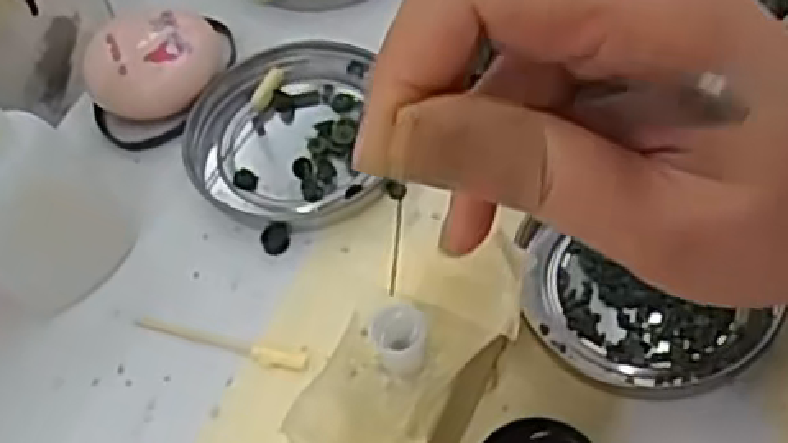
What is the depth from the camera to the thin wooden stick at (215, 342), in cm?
31.5
